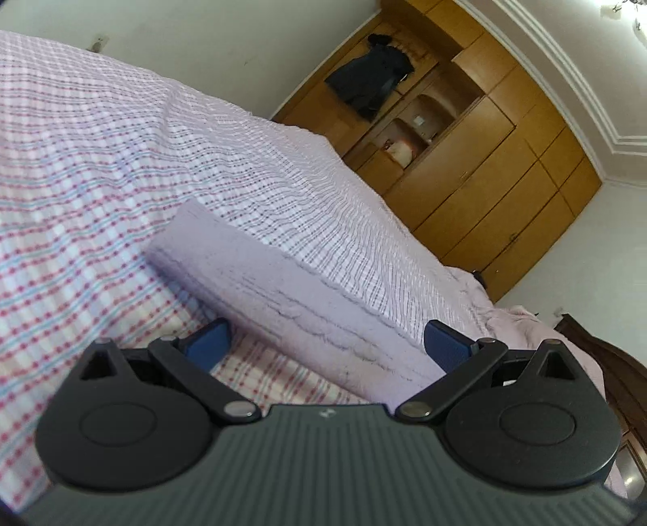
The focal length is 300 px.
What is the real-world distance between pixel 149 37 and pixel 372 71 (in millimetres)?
2503

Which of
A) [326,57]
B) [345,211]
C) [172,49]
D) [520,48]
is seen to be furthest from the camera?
[326,57]

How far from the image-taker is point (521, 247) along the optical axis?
2831mm

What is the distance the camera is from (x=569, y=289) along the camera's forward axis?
2.120 metres

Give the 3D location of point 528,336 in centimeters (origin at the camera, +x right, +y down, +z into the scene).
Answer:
(116.7, 51.1, 141.6)

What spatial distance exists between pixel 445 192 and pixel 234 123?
2.714 metres

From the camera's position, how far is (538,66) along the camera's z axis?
83.55 inches

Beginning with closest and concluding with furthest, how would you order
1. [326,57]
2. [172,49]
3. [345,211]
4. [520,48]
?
[345,211]
[172,49]
[520,48]
[326,57]

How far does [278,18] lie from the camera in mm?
1822

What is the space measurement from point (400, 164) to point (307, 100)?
1.424 metres

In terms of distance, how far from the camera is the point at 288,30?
82.09 inches

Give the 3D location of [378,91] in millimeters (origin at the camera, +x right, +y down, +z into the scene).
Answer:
(545, -1757, 2977)

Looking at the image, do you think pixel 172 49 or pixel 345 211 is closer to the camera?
pixel 345 211

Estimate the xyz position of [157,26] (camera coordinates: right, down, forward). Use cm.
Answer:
(-92.6, -119.9, 106.0)

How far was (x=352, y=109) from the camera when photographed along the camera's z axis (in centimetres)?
323.9

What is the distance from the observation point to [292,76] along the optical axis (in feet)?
9.727

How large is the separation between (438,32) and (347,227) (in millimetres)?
3206

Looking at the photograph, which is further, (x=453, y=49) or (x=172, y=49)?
(x=453, y=49)

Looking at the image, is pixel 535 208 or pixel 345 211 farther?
pixel 535 208

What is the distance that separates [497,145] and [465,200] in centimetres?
68.1

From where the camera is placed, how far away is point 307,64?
9.794ft

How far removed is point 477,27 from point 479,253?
252.6 cm

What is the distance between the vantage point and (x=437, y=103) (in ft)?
9.549
